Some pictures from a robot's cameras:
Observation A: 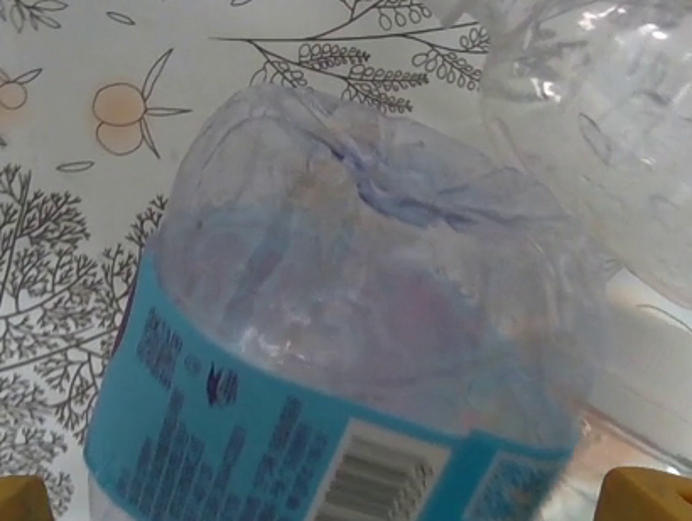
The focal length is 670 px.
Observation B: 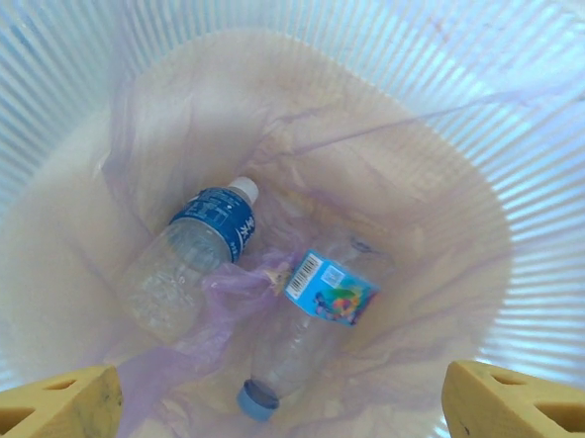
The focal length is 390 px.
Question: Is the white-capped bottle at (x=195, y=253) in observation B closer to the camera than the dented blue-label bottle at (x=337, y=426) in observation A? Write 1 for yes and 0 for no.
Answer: 0

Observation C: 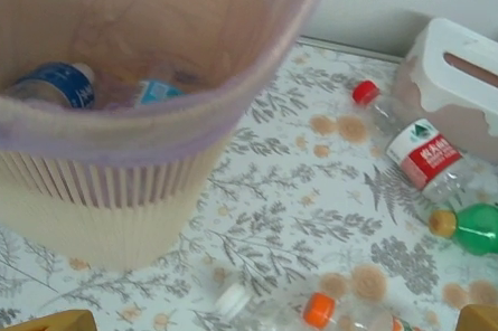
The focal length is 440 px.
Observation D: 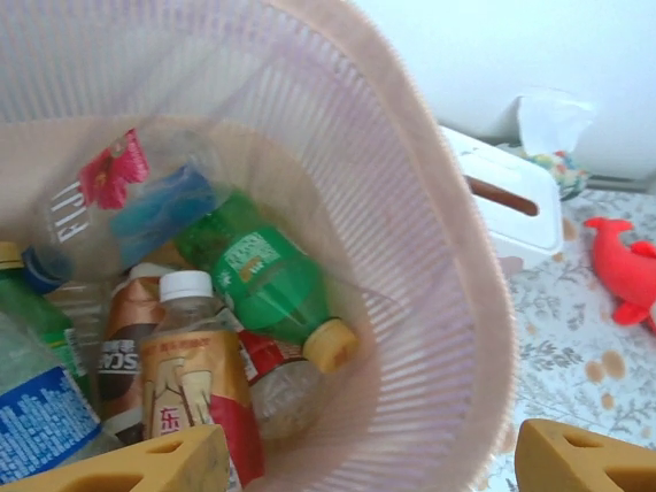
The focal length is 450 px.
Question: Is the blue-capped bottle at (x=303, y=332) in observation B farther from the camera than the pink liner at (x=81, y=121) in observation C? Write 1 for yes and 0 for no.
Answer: 1

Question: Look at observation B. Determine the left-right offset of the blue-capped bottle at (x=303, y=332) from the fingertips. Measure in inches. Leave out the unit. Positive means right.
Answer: 0.7

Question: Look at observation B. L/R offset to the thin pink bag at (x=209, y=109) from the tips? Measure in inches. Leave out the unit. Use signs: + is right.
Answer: -1.9

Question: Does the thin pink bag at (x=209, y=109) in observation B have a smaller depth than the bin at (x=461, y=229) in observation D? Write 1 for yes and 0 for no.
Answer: 0

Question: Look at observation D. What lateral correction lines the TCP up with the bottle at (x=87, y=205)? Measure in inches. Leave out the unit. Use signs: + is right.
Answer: -6.3

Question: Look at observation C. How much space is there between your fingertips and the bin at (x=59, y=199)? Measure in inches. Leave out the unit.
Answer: 6.8

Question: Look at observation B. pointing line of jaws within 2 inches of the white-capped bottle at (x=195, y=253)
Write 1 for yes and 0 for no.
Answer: 0

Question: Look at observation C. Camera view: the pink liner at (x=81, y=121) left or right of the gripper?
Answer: left

